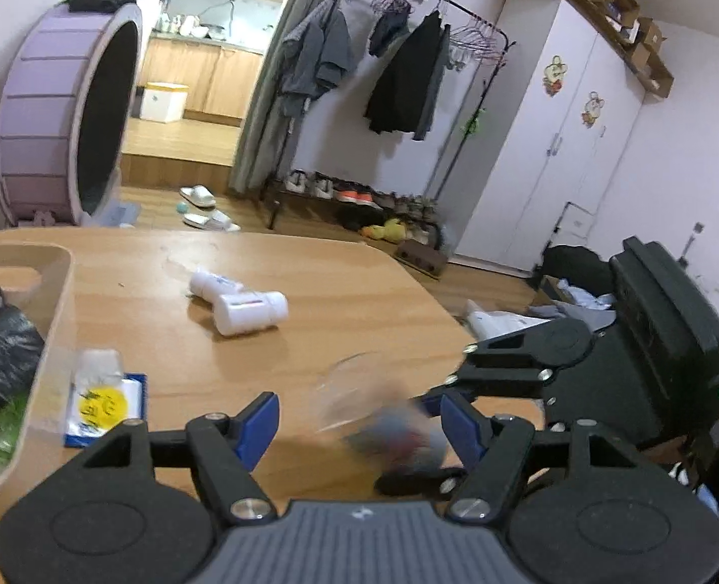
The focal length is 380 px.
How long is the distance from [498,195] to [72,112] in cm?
196.5

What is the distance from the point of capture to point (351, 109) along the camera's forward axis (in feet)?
6.023

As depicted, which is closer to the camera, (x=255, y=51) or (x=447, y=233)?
(x=447, y=233)

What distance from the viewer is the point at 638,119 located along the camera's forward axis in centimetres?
195.4

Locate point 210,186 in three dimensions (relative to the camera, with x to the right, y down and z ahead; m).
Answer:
(-0.806, -0.576, 1.867)

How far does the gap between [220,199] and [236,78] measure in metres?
1.704

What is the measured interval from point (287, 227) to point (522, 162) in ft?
4.342

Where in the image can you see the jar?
(375,416)

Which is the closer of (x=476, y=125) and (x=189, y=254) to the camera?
(x=189, y=254)

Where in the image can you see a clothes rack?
(415, 73)

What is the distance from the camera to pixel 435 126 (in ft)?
6.636

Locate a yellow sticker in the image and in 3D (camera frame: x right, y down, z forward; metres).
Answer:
[103,406], at (-0.155, 0.067, 0.180)

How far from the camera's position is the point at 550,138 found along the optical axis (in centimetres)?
183.2

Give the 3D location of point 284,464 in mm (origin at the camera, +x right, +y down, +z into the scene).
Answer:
(-44, 102, 203)

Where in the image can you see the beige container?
[60, 295]

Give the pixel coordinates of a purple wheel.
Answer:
(62, 118)

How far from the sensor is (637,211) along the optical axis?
2031 mm

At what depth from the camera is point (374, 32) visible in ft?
5.014

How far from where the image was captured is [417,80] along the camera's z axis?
1.524 metres

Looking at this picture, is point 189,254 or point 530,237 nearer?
point 189,254

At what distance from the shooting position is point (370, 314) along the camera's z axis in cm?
38.3

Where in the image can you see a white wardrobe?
(556,138)

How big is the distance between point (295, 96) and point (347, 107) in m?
0.411
